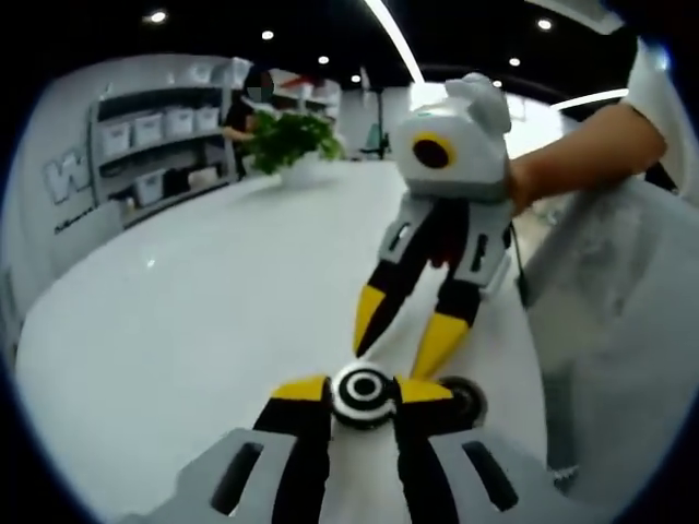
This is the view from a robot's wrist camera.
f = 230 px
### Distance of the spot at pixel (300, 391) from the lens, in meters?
Somewhere near 0.090 meters.

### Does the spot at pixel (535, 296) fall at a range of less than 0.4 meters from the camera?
yep

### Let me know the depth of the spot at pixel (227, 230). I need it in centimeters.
It's roughly 43.3 centimeters from the lens.

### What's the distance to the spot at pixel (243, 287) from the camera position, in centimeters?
It's 25.3 centimeters away.

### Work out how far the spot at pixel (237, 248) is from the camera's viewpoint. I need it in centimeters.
It's roughly 35.0 centimeters from the lens.

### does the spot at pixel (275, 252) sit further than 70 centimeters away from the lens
nope

